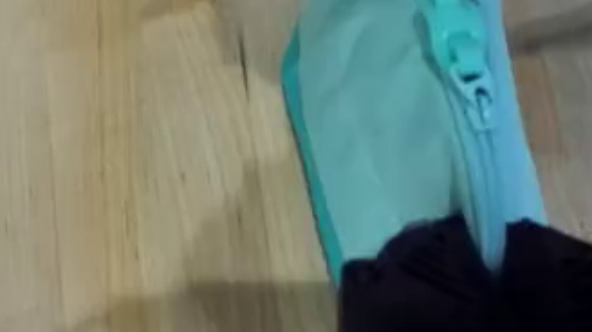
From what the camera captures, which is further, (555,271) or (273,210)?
(273,210)

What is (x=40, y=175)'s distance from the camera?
30.1cm

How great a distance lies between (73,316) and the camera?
0.929 ft

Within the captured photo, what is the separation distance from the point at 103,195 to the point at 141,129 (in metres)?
0.034

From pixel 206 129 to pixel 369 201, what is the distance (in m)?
0.111

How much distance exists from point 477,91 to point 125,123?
0.577 ft

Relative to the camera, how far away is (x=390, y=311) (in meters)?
0.146

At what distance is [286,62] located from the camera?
298 mm

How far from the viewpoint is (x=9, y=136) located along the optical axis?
12.10 inches

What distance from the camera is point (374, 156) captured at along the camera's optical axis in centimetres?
21.2

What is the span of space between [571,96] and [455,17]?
0.425 feet

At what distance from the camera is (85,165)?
0.301m

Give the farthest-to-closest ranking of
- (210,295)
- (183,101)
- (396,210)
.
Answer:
(183,101) → (210,295) → (396,210)

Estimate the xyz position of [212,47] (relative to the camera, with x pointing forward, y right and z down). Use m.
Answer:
(0.311, -0.039, -0.055)

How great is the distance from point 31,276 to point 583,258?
22.9cm

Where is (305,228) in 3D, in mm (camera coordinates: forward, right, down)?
(285, 5, 27)

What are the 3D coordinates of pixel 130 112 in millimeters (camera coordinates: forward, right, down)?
(306, -75, -24)

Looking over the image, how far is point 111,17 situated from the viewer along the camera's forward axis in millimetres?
319

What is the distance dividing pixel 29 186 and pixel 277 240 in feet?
0.374

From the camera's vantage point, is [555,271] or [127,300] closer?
[555,271]

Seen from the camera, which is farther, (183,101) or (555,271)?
(183,101)

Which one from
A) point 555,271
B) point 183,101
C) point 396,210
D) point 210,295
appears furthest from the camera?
point 183,101

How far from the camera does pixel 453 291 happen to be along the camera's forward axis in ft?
0.495
